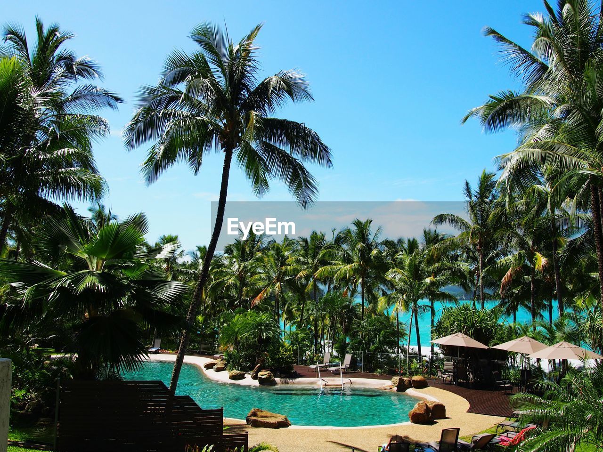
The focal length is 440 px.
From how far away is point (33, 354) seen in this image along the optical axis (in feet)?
38.0

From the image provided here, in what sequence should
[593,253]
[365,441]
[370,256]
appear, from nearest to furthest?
[365,441] < [593,253] < [370,256]

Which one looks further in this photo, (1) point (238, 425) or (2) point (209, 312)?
(2) point (209, 312)

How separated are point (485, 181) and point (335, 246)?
12.6 m

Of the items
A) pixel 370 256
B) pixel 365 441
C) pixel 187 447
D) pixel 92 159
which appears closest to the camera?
pixel 187 447

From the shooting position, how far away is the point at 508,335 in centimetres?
1977

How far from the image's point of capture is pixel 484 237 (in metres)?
25.4

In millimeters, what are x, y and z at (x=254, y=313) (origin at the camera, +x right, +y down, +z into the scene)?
(-2646, 4910, 24688)

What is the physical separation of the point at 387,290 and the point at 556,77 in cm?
2482

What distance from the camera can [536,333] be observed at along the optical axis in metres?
18.1

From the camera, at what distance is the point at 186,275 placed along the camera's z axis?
39.3 m

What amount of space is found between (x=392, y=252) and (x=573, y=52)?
2439 cm

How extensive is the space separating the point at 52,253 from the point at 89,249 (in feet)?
4.93

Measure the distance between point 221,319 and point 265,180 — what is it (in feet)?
60.3

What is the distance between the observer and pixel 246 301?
132 feet

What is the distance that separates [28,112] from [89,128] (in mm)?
1909

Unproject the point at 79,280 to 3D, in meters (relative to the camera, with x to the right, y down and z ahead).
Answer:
(-3.89, 0.95, 7.74)

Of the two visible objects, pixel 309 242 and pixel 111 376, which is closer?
pixel 111 376

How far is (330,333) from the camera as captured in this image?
34.1m

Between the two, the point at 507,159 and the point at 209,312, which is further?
the point at 209,312

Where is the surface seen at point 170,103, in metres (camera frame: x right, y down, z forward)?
(-3.63, -3.40, 12.25)

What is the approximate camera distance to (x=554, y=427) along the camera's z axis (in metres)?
6.86

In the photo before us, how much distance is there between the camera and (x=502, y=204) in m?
25.0
